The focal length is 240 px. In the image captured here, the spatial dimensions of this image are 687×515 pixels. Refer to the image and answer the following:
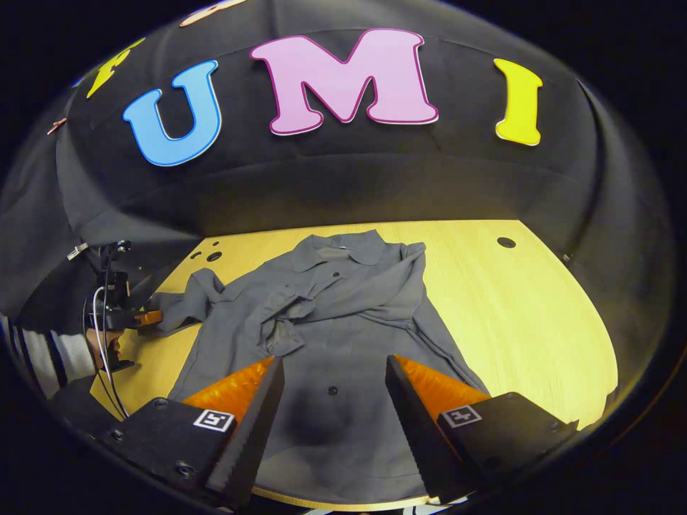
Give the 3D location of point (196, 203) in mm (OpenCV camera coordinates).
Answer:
(-432, -186, 564)

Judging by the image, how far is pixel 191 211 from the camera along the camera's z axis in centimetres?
58.5

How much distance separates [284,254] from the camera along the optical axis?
22.94 inches

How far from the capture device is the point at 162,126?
33.9 centimetres

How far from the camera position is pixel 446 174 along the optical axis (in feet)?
1.652

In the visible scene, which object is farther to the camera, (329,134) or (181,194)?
(181,194)

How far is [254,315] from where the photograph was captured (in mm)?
393

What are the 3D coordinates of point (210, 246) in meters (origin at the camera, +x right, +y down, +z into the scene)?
(-0.458, -0.046, 0.697)

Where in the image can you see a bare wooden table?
(537, 322)

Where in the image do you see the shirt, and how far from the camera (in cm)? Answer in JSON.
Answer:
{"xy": [336, 336], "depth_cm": 35.2}

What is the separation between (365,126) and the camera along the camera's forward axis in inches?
16.53

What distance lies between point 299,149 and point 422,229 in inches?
15.38

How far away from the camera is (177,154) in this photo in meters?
0.410

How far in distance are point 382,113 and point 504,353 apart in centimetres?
54.5

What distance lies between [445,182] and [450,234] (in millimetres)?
156

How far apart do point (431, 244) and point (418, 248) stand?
98 mm

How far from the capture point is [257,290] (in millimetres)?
469

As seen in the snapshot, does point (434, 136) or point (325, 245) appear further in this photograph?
point (325, 245)

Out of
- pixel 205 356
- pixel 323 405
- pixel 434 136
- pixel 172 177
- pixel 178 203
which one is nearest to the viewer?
pixel 323 405
